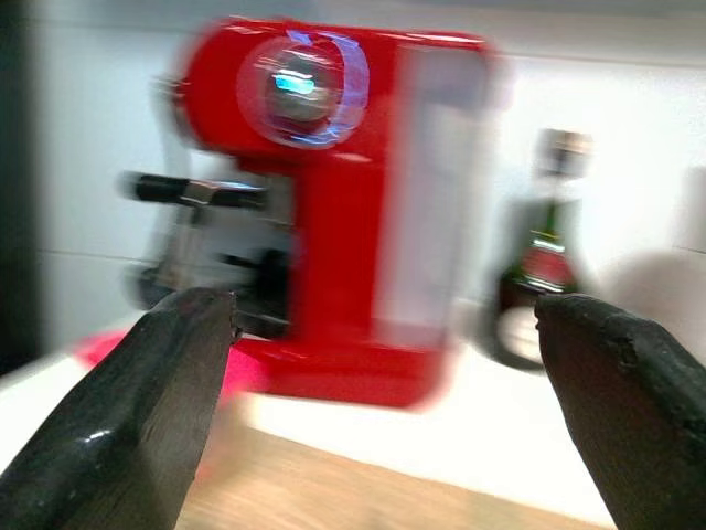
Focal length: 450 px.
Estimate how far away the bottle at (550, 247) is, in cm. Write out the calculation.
Actual span ≈ 23.8 cm
Edge pixels: (513, 367), (585, 139)
Apparent span = √((585 - 513)² + (367 - 139)²) = 239 px
Distance from the camera = focal length × actual span / apparent span = 450 × 23.8 / 239 = 44.8 cm
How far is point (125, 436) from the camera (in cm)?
5.6
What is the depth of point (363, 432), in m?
0.321
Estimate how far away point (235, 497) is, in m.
0.236
